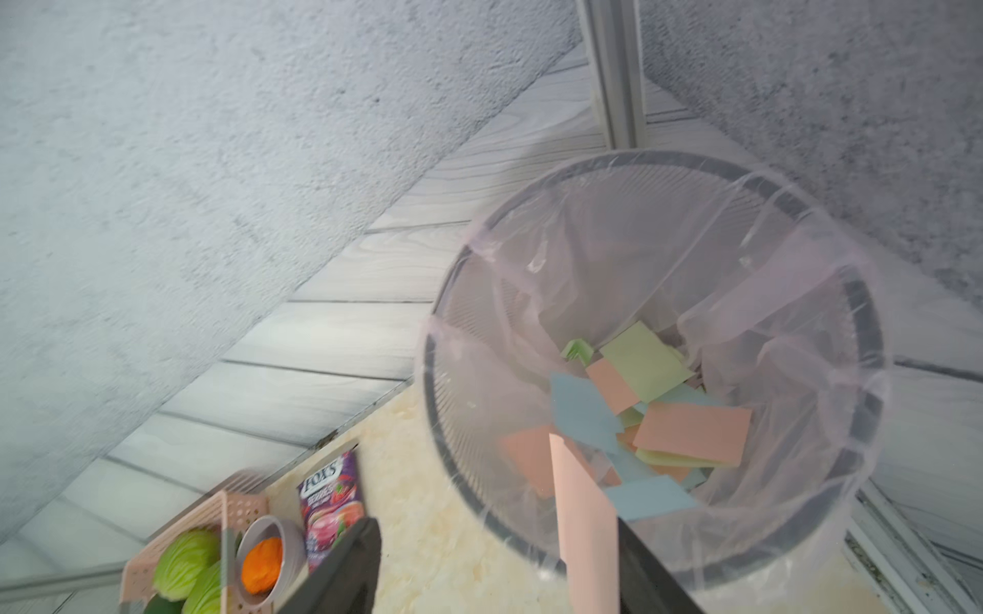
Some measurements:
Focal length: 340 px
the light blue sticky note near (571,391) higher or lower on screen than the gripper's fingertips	higher
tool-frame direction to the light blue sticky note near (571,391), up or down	down
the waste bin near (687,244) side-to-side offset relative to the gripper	right 137 millimeters
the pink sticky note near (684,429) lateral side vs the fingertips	right
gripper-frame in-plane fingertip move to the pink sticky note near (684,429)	right 158 millimeters; down 110 millimeters
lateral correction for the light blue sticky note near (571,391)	right 77 millimeters
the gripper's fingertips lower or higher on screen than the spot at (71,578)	higher
